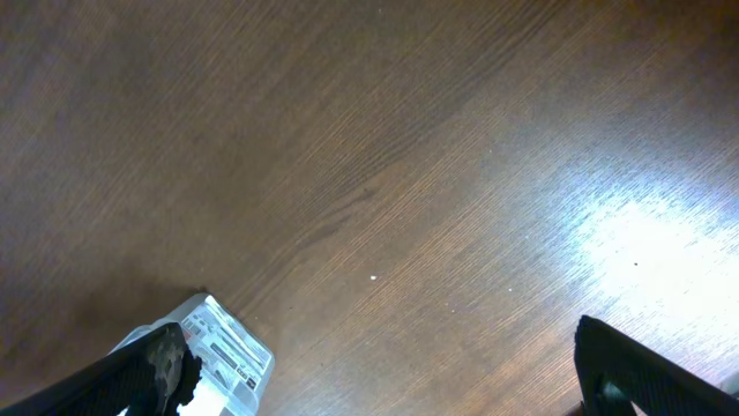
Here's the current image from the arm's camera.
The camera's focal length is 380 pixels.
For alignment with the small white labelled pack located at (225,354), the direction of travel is left.
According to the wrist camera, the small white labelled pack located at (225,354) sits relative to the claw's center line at 19.9 cm down.
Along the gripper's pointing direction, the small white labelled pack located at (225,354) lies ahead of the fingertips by 18.8 cm.
